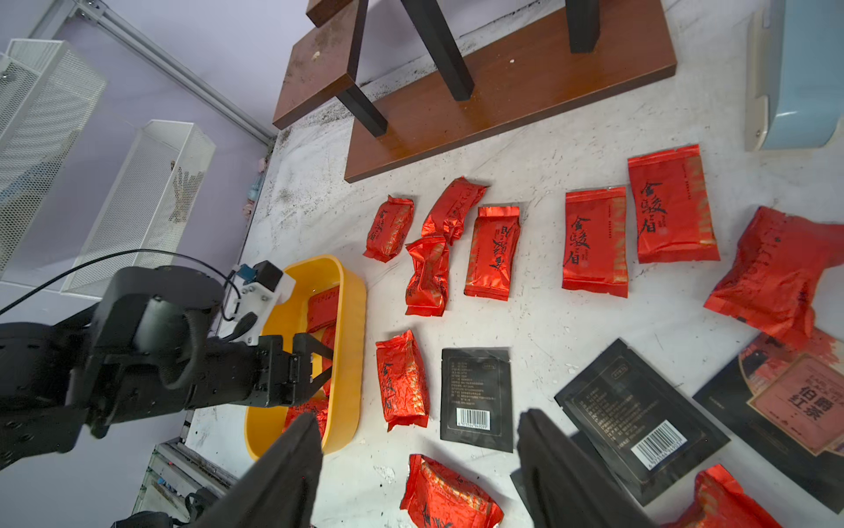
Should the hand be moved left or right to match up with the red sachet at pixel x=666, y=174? right
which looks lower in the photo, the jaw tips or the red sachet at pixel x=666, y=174 the jaw tips
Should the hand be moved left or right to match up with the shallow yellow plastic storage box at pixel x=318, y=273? left
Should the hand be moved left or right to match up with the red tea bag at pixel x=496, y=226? right
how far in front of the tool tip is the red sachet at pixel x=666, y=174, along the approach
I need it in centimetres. 22.0 cm
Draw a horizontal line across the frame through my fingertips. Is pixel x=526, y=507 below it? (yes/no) yes
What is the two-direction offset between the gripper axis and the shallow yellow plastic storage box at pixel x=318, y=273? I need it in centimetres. left: 15.9 cm; down: 14.2 cm
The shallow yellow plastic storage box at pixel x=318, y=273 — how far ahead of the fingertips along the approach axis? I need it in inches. 13.6 in
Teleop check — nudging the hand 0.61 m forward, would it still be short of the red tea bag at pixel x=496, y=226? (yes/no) no
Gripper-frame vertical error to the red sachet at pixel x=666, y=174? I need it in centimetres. up: 2.9 cm
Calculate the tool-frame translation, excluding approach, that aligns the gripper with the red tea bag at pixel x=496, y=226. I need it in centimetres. right: 9.2 cm; down: 3.7 cm
